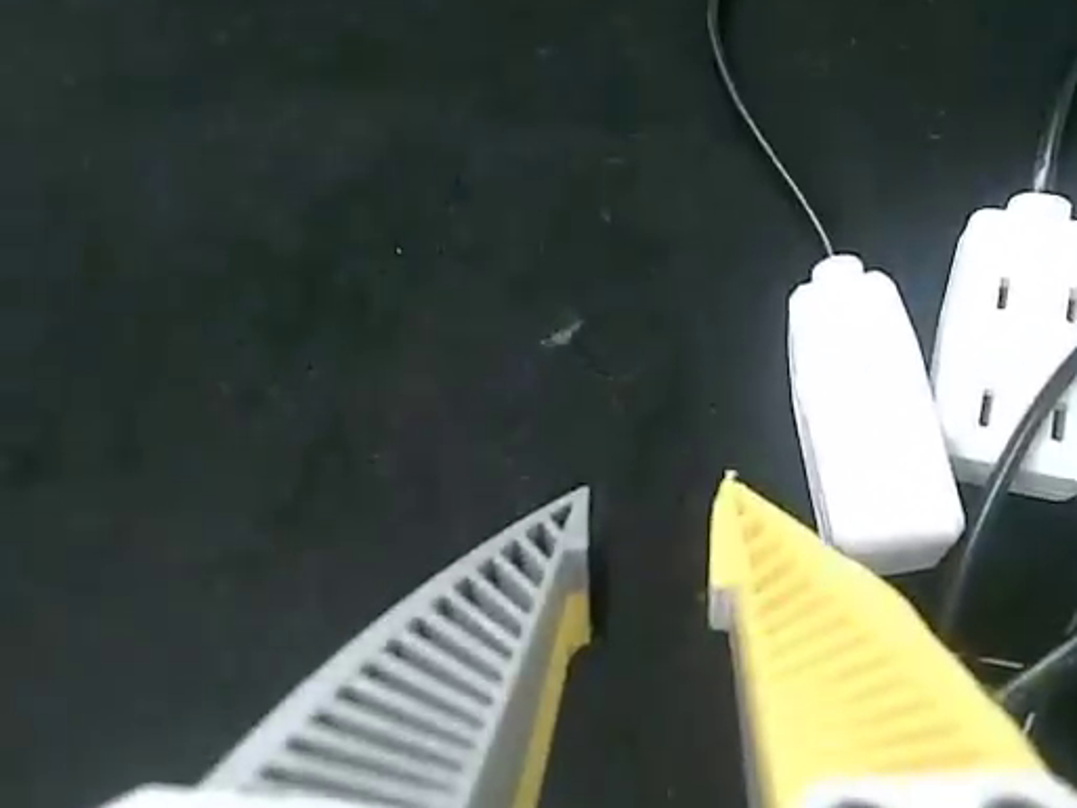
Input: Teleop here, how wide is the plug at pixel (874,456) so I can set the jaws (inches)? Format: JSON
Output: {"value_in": 0.9}
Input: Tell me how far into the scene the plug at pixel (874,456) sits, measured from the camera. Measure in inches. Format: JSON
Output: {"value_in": 5.8}
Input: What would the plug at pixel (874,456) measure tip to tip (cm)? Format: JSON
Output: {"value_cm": 5.3}
